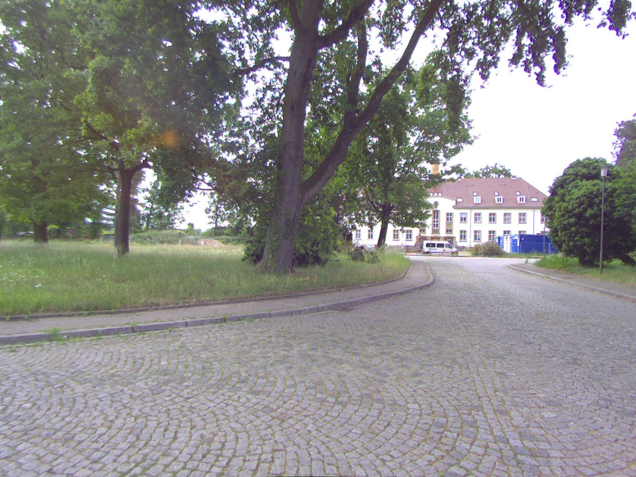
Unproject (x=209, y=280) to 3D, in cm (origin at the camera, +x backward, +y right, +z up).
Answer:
(-1170, -328, -122)

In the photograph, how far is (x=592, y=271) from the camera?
66.0ft

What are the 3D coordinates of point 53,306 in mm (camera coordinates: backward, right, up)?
(-7754, -5331, -1323)

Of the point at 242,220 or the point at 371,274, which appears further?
the point at 242,220

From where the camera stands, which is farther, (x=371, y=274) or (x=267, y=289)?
(x=371, y=274)

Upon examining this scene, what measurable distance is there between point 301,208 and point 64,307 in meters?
11.5

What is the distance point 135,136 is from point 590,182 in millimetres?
24733

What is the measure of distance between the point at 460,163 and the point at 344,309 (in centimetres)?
3087

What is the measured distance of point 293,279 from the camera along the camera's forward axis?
1223 centimetres

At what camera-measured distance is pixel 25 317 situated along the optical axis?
7284 millimetres

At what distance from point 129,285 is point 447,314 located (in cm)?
855

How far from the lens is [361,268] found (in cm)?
1859

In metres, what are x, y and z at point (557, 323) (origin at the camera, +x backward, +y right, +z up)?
(-7.89, 4.76, -1.63)

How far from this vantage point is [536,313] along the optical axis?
8.99 metres

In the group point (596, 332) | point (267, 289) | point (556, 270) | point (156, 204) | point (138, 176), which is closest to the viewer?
point (596, 332)

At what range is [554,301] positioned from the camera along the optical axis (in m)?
10.9

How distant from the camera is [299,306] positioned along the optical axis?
374 inches

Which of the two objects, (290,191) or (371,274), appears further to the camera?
(371,274)

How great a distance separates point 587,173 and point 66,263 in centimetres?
2843

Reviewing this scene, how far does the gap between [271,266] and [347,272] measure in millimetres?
3094

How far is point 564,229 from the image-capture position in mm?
23515

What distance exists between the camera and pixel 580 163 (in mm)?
25221

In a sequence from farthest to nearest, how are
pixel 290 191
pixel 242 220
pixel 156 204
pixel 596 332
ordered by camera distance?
pixel 242 220
pixel 290 191
pixel 156 204
pixel 596 332
